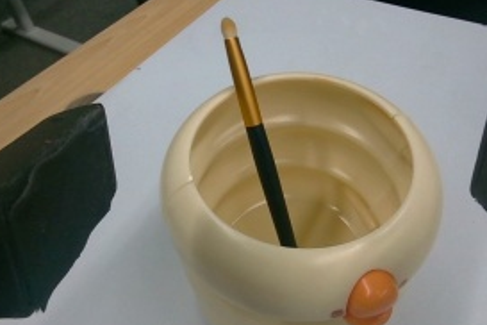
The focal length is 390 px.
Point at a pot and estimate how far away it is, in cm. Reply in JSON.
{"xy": [245, 272], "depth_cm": 11.4}
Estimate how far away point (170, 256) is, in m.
0.218
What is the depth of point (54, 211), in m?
0.071
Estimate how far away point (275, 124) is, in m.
0.183
